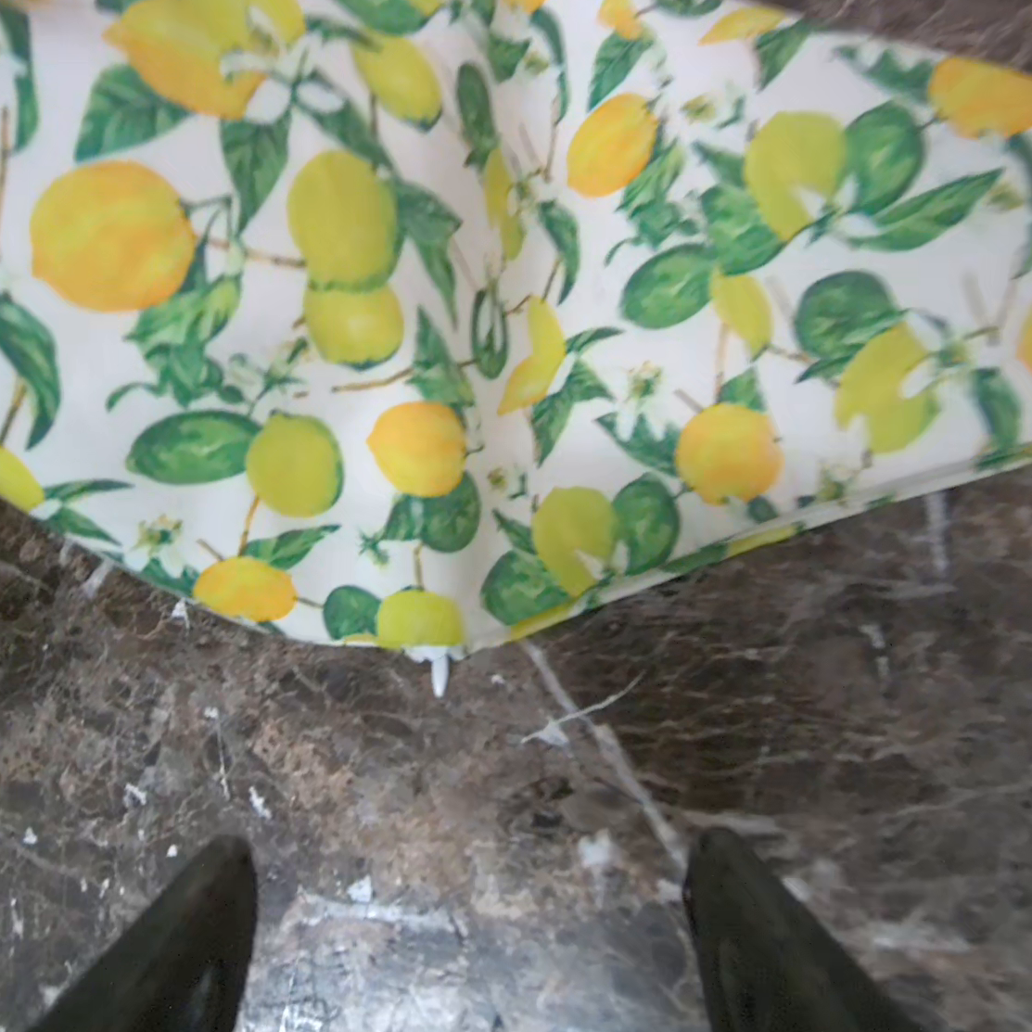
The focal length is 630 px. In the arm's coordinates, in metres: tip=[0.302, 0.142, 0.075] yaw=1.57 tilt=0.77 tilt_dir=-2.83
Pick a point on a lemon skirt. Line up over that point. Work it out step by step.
Lemon skirt: pixel (427, 296)
Going straight down, the gripper lands at: (541, 796)
Offset right in the image: about -0.011 m
Offset up in the image: about 0.099 m
Image right, in the arm's axes = (cos(yaw), sin(yaw)) = (cos(1.57), sin(1.57)) = (0.001, 1.000)
Image up, in the arm's axes = (-sin(yaw), cos(yaw)) = (-1.000, 0.001)
Move = offset right * image right + offset up * image up = -0.011 * (0.001, 1.000) + 0.099 * (-1.000, 0.001) = (-0.099, -0.011) m
New position = tip + move = (0.302, 0.142) + (-0.099, -0.011) = (0.203, 0.131) m
Distance to move = sqrt((-0.099)^2 + (-0.011)^2) = 0.100 m
Lined up to begin with (within 0.02 m)? 0.100 >= 0.02, so no
